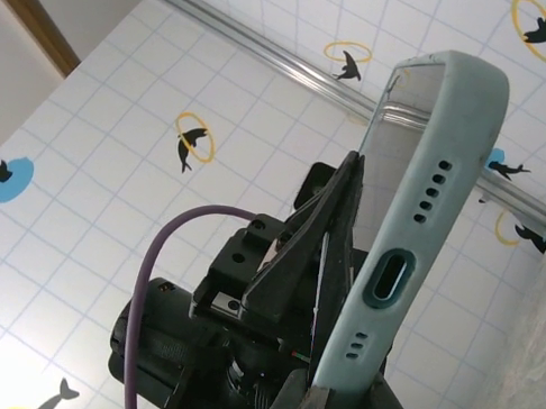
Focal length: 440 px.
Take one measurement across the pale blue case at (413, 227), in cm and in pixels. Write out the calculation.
True size ≈ 5.7 cm
Edges: (375, 376), (460, 53)
Size in the image = √((460 − 375)² + (376 − 53)²) = 334 px
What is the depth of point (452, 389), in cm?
76.5
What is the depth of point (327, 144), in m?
0.867
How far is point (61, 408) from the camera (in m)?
0.697
